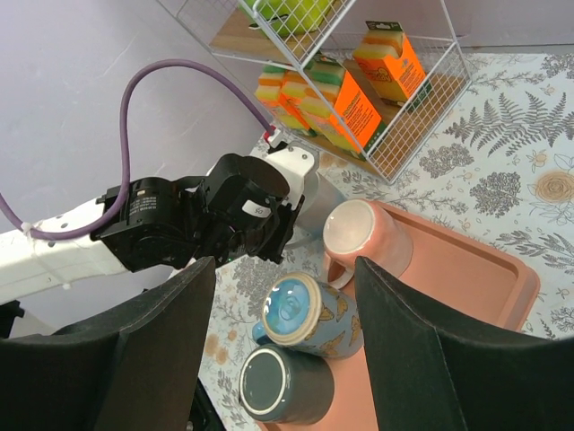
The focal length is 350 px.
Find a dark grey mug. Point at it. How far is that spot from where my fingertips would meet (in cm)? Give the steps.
Where the fingertips would meet: at (284, 264), depth ≈ 14.9 cm
Dark grey mug: at (285, 385), depth ≈ 38.7 cm
Forward = object depth - fingertip depth = 38.7 - 14.9 = 23.8 cm
Right of the fingertips ≈ 0.0 cm
Down from the fingertips ≈ 16.4 cm
Distance = sqrt(forward^2 + right^2 + down^2) = sqrt(23.8^2 + 0.0^2 + 16.4^2) = 28.9 cm
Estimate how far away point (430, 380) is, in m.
0.07
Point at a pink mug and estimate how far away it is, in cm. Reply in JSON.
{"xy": [360, 228], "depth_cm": 40.8}
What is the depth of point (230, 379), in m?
0.58
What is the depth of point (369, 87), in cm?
61.4
